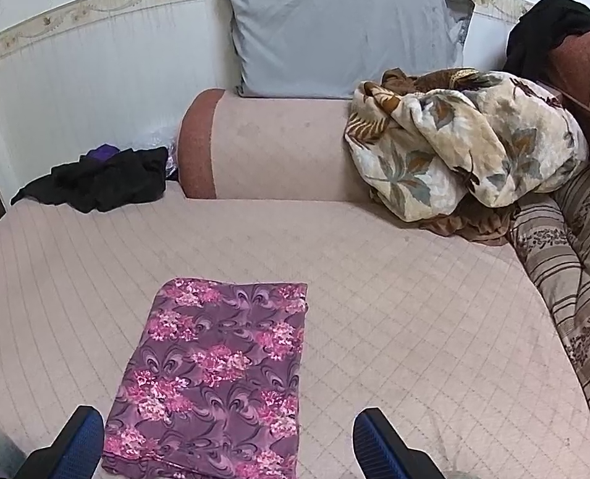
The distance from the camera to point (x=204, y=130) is 92cm.
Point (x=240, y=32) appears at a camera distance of 91cm.
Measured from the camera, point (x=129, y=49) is 102cm away.
